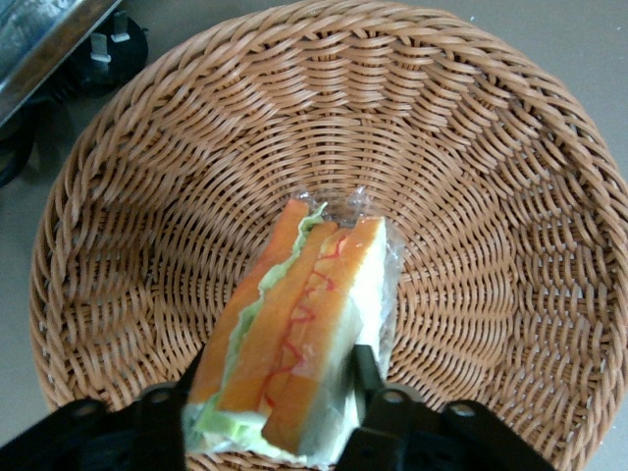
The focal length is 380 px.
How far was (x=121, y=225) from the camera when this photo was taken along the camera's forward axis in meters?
0.190

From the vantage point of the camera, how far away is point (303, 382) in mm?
124

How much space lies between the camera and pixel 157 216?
208 mm

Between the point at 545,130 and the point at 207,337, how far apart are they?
0.205m

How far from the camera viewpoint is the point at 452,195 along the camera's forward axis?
0.214m

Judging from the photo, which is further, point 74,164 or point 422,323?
point 422,323

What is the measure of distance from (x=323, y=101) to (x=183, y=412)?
0.160 meters

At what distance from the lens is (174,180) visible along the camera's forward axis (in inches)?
7.96

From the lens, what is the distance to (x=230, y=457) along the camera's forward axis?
22.5 cm

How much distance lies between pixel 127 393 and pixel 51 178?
0.423ft

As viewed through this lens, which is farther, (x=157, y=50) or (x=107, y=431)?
(x=157, y=50)

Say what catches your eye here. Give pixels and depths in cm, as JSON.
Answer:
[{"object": "sandwich", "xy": [305, 325], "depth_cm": 13.7}]

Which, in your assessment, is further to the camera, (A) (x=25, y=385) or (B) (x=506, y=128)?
(A) (x=25, y=385)

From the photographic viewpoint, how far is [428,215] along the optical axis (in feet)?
0.707

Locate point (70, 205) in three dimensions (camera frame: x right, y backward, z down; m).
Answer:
(-0.108, -0.165, -0.015)

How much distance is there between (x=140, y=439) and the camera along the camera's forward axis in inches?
3.51

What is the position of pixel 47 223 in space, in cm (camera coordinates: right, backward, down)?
(-11.9, -16.7, -0.8)

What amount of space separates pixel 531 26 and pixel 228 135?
0.186 m
